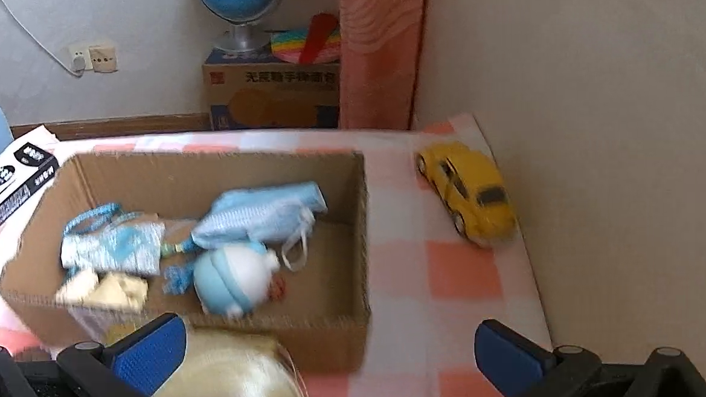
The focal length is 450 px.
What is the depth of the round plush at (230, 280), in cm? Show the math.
Physical size ~ 4.9 cm
Opposite edges: (192, 280), (272, 280)
Size in the image = 272 - 192 = 80 px
Distance = focal length * physical size / size in the image = 450 * 4.9 / 80 = 27.6 cm
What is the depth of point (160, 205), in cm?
33.7
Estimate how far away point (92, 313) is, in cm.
21.8
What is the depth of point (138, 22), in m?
1.109
